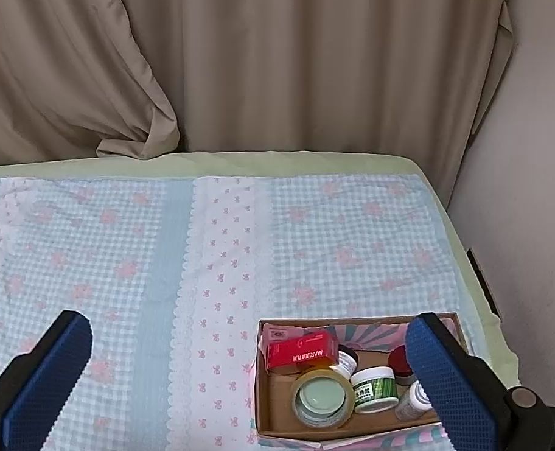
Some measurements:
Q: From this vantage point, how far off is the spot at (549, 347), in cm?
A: 63.0 cm
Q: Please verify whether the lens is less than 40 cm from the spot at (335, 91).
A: No
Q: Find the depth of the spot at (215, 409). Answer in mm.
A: 516 mm
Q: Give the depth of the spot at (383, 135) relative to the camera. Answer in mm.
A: 1053 mm
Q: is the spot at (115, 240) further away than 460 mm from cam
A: Yes
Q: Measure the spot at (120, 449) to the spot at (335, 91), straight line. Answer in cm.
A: 92.8 cm
